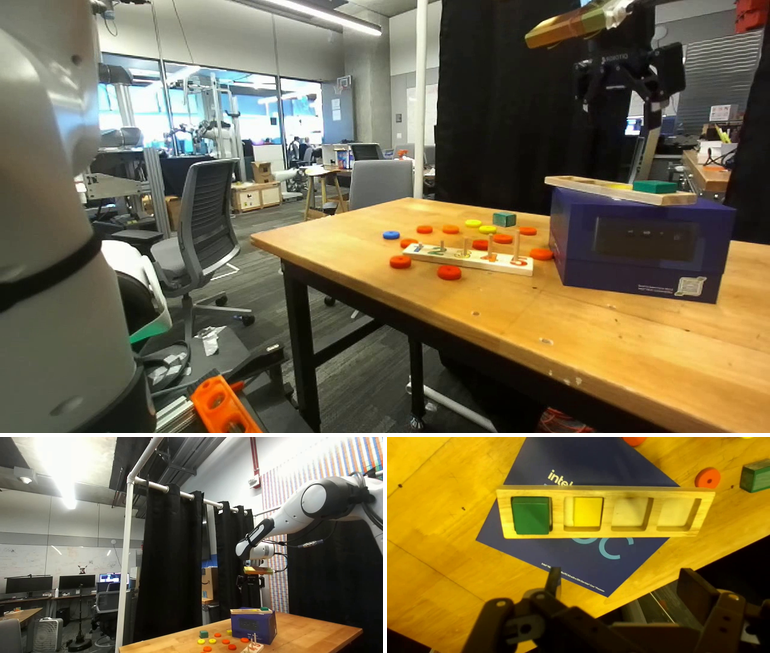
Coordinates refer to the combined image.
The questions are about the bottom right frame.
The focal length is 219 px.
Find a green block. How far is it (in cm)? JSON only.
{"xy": [530, 516], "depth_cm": 20.6}
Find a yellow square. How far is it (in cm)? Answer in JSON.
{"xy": [588, 512], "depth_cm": 22.3}
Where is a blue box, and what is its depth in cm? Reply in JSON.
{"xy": [584, 464], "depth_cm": 20.7}
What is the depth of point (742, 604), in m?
0.11
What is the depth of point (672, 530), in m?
0.25
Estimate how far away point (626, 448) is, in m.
0.20
